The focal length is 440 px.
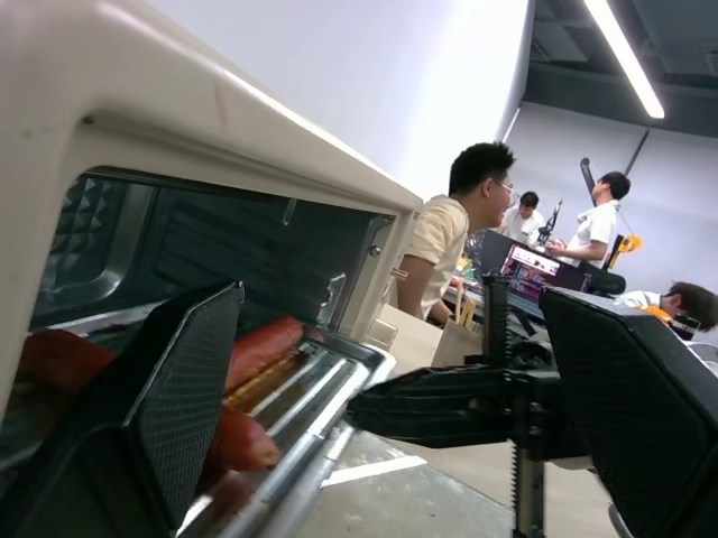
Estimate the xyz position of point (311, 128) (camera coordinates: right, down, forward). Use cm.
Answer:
(-1.4, -4.2, 13.1)

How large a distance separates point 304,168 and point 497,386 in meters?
0.127

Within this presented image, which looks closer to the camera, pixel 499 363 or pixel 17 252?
pixel 17 252

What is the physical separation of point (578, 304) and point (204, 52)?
0.090 meters

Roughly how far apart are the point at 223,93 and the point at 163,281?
29.9 cm

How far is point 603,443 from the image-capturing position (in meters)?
0.076

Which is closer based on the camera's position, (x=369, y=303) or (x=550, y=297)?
(x=550, y=297)

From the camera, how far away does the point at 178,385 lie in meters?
0.068

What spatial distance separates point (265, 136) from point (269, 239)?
241mm

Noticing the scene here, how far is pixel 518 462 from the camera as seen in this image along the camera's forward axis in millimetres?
195

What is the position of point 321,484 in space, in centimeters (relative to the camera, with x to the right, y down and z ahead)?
(-1.6, 9.3, 19.0)

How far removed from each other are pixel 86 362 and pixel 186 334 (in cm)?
15.9

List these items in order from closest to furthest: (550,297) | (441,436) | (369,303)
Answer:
(550,297) → (441,436) → (369,303)

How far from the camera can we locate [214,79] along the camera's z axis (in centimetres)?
8.7

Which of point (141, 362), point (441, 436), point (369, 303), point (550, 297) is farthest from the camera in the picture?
point (369, 303)

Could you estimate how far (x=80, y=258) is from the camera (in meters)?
0.309

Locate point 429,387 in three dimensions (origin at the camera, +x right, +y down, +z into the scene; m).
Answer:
(0.031, 0.051, 0.193)

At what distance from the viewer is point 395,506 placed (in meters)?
0.312

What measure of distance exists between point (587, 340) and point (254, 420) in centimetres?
13.2

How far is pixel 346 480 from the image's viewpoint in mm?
320

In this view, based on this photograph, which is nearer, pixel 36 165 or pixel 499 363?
pixel 36 165

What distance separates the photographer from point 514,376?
7.71 inches

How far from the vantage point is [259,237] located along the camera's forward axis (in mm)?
347
